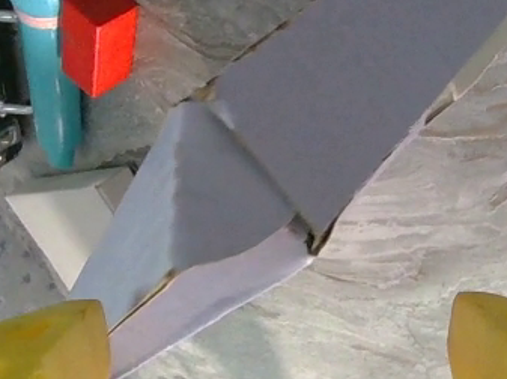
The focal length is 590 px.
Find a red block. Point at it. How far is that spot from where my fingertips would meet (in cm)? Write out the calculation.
Where the fingertips would meet: pixel (279, 325), depth: about 9.3 cm
Red block: pixel (98, 12), depth: about 31.0 cm
Forward = object depth - fingertip depth = 31.0 - 9.3 = 21.7 cm
Right of the fingertips: about -9.3 cm
Down from the fingertips: about -8.3 cm
Distance = sqrt(forward^2 + right^2 + down^2) = sqrt(21.7^2 + (-9.3)^2 + (-8.3)^2) = 25.0 cm
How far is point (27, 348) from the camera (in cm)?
7.5
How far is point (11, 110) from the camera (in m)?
0.453
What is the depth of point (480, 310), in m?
0.083
